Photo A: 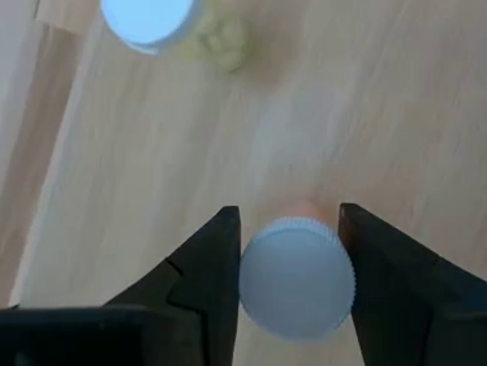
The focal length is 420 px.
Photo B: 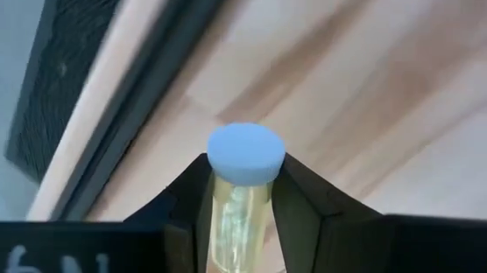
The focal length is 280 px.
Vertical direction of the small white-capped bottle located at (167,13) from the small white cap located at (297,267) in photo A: up
